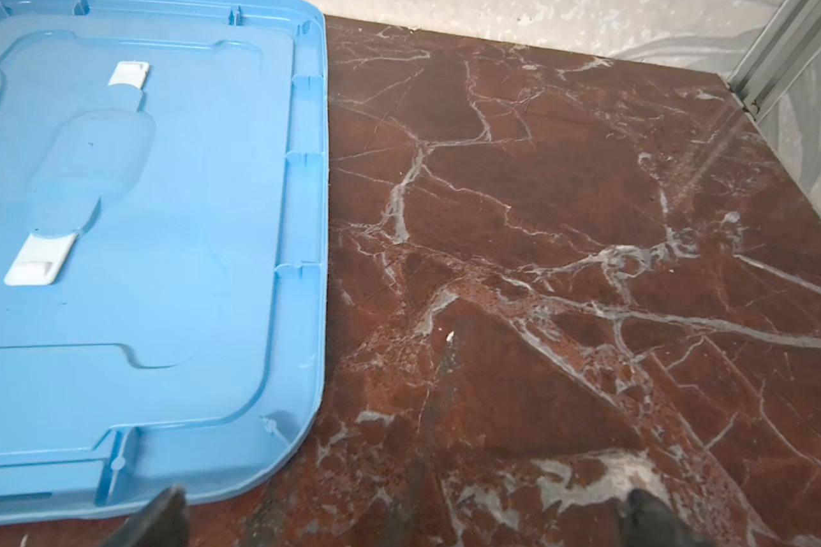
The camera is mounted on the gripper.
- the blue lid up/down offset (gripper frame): 4 cm up.
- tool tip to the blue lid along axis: 16 cm.
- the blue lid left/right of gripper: Left.
